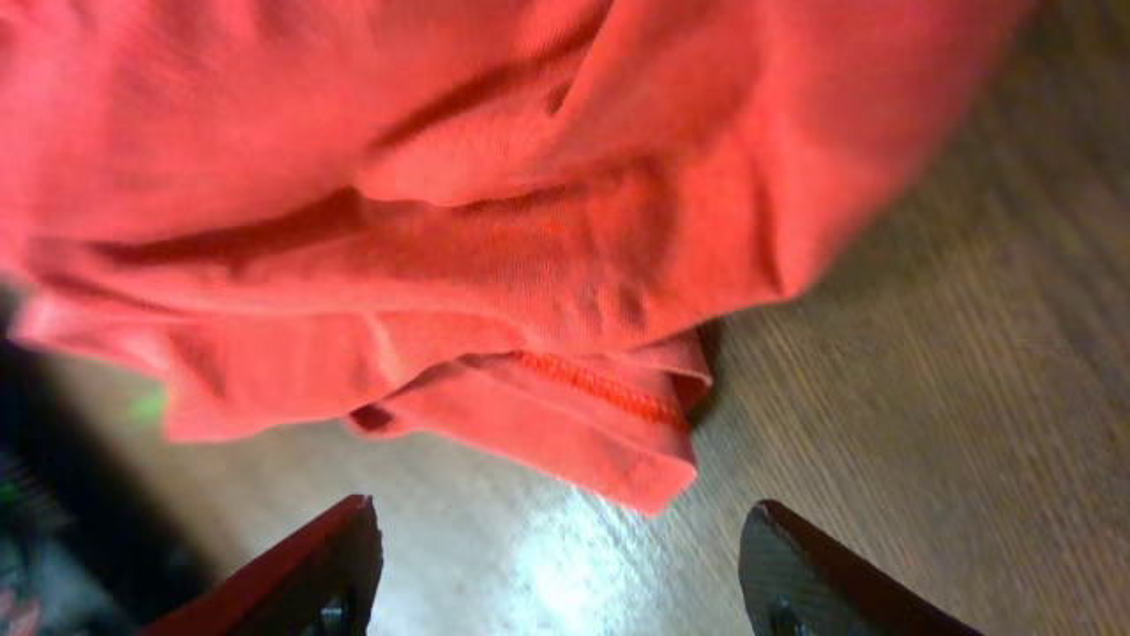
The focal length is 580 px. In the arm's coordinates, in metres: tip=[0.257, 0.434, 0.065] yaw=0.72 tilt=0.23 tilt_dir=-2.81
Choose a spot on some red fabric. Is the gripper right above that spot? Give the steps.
Red fabric: at (346, 196)
Going straight down, the gripper lands at: (607, 379)
Offset right in the image ≈ -0.069 m
Offset up in the image ≈ 0.044 m
Image right, in the arm's axes = (cos(yaw), sin(yaw)) = (cos(0.72), sin(0.72)) = (0.752, 0.659)
Image up, in the arm's axes = (-sin(yaw), cos(yaw)) = (-0.659, 0.752)
Move = offset right × image right + offset up × image up = -0.069 × (0.752, 0.659) + 0.044 × (-0.659, 0.752) = (-0.081, -0.012) m
Target = tip + move = (0.257, 0.434) + (-0.081, -0.012) = (0.176, 0.422) m
Length of the move = √((-0.081)² + (-0.012)²) = 0.082 m
Lined up (within 0.02 m)? 0.082 ≥ 0.02, so no
